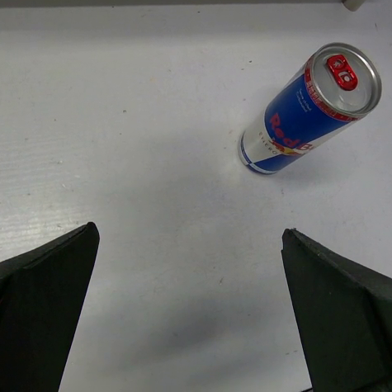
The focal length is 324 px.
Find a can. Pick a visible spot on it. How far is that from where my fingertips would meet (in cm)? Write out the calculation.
Where the fingertips would meet: pixel (188, 234), depth ≈ 14.9 cm
Can: pixel (310, 111), depth ≈ 20.9 cm
Forward = object depth − fingertip depth = 20.9 − 14.9 = 6.0 cm
Right of the fingertips ≈ 7.7 cm
Down from the fingertips ≈ -7.2 cm
Straight-line distance = √(forward² + right² + down²) = √(6.0² + 7.7² + (-7.2)²) = 12.1 cm
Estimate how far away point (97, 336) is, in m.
0.25
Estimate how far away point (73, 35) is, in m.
0.31
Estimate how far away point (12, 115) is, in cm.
27.6
